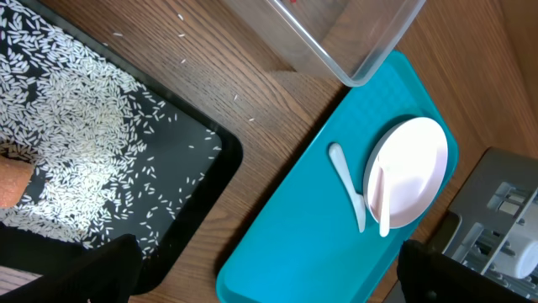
How much left-right adjustment before the fingers are lined up with the black tray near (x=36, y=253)? Use a full sentence.
The horizontal offset in the image from the tool tip to the black tray is 20.2 cm left.
Give the along-axis distance from the fingertip plane to the black tray. Use a full sentence.
Only counting the approach direction, the black tray is forward of the fingertip plane by 10.1 cm.
Tell me the up/down offset of the black tray relative to the end effector's line of sight in the wrist image. Use a full sentence.
In the gripper frame, the vertical correction needed to align with the black tray is 11.1 cm down.
